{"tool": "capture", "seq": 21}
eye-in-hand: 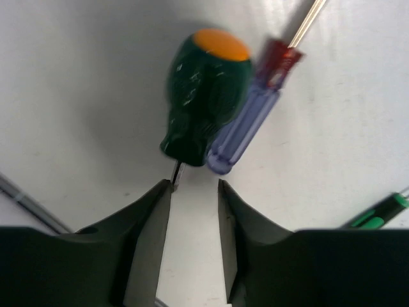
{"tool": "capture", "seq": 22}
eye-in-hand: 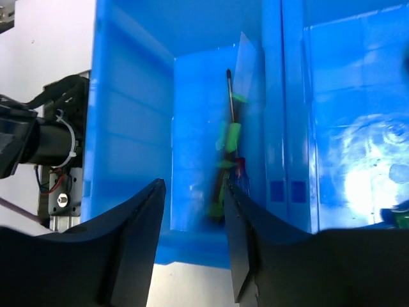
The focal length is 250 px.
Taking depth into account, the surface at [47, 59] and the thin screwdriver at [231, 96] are 34.3 cm apart.
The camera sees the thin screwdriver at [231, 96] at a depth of 26.4 cm.
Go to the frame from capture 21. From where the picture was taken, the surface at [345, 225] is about 19.6 cm away.
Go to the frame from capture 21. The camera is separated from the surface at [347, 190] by 17.1 cm.
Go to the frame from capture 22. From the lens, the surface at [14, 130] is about 25.1 cm away.
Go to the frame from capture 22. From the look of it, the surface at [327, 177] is 22.0 cm from the camera.
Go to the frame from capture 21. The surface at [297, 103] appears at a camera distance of 13.0 cm.
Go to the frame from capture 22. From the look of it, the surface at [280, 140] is 13.3 cm from the camera.
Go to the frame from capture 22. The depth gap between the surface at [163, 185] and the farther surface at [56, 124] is 17.2 cm.
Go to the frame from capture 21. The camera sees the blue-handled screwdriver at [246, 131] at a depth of 13.4 cm.
